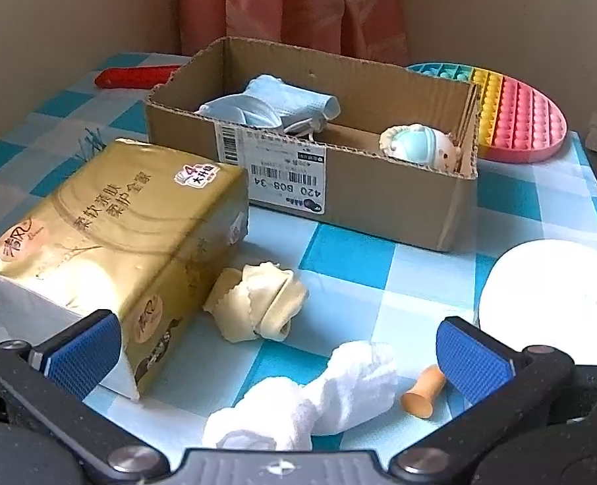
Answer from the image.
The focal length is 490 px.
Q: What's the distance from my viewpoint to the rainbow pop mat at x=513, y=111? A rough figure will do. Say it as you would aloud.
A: Forty-seven centimetres
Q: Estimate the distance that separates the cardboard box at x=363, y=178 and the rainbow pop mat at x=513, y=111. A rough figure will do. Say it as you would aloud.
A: Twenty-seven centimetres
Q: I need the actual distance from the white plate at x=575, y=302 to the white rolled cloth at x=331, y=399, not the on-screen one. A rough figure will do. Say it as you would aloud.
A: Twelve centimetres
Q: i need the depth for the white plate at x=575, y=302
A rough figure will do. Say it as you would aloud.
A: Nineteen centimetres
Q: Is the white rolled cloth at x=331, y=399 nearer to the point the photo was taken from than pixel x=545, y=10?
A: Yes
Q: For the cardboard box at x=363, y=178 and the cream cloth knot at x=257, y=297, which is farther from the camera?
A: The cardboard box
